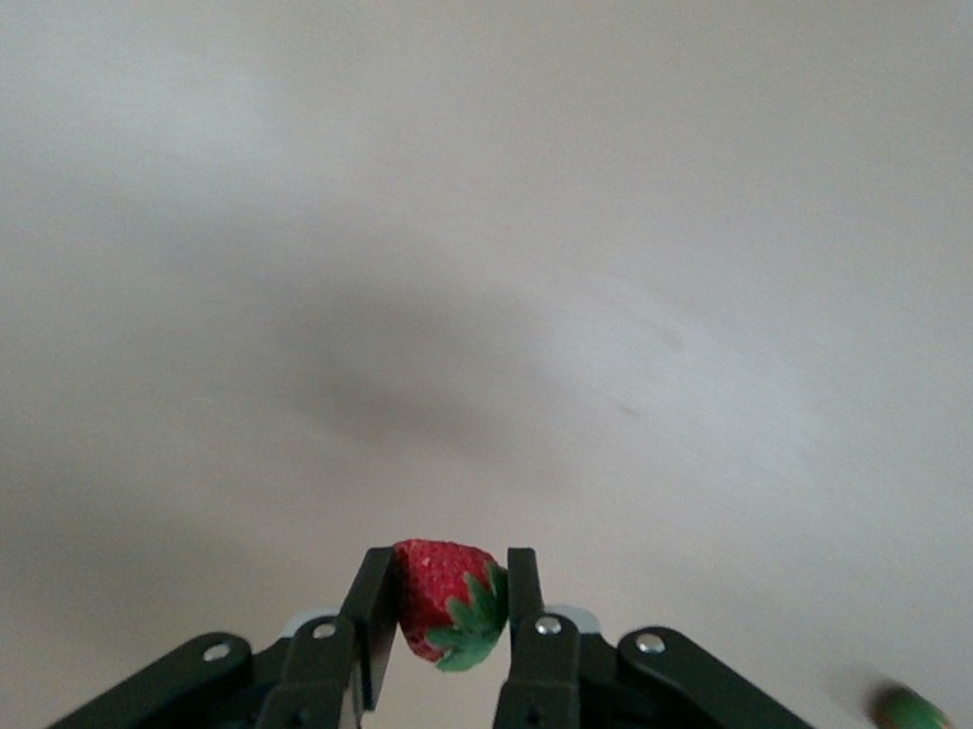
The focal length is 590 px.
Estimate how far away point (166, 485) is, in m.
0.350
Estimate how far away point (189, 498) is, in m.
0.350
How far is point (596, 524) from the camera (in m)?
0.334
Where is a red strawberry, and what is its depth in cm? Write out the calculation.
Position in the image: (453, 585)
Endpoints: (449, 542), (456, 671)
Size in the image = √((456 - 449)² + (671 - 542)²) = 129 px
Actual size ≈ 3.0 cm
Depth = focal length × actual size / size in the image = 590 × 3.0 / 129 = 13.7 cm
